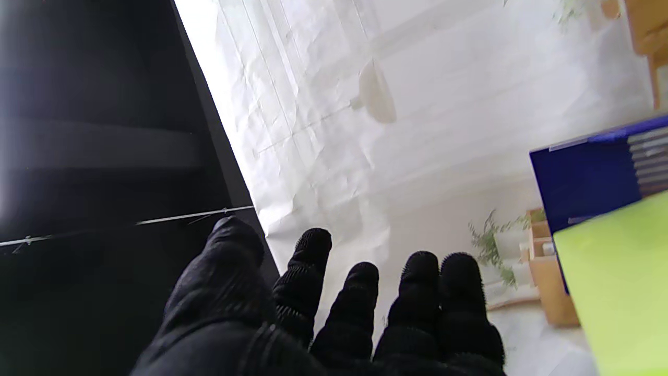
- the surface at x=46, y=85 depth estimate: 1.79 m.
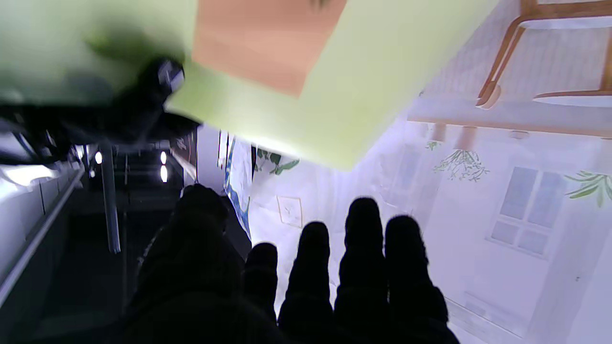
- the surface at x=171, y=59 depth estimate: 0.17 m.
